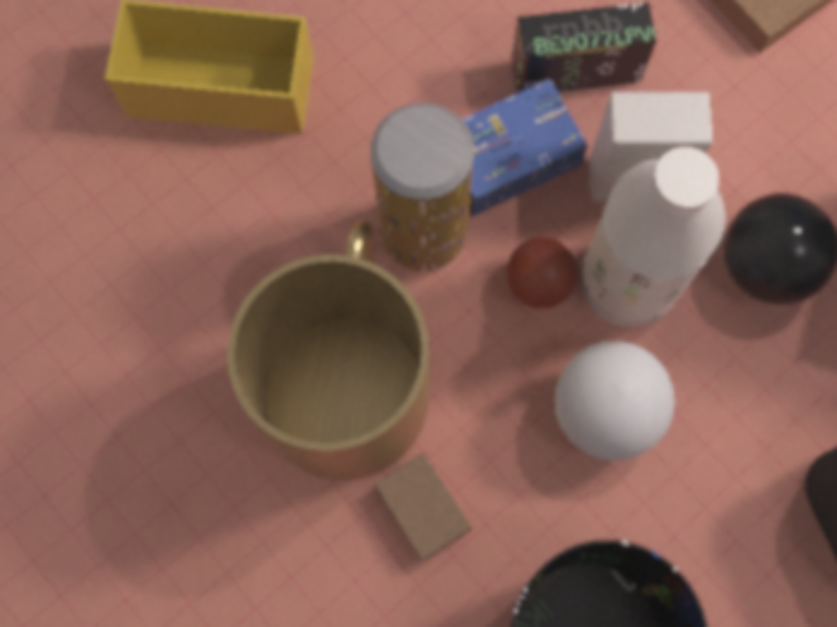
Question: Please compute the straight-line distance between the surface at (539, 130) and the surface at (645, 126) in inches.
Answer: 3.3

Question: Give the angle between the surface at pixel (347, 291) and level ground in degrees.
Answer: 90

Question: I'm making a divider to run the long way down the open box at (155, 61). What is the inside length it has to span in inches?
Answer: 4.1

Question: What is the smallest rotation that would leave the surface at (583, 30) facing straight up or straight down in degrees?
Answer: 0

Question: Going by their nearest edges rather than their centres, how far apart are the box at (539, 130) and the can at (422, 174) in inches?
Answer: 0.2

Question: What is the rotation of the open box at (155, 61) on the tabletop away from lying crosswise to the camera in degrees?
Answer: 6

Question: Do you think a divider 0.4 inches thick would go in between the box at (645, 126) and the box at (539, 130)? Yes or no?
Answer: no

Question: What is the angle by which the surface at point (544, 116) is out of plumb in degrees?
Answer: 90

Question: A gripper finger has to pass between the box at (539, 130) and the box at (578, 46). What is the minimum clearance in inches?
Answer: 0.2

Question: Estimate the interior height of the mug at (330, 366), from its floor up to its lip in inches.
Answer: 4.5

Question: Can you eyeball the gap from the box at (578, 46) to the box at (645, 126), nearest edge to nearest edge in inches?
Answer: 1.8

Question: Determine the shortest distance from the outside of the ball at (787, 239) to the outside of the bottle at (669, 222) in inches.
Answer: 0.8

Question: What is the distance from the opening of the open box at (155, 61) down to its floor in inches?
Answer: 2.0

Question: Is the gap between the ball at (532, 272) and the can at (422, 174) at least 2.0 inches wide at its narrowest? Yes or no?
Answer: no

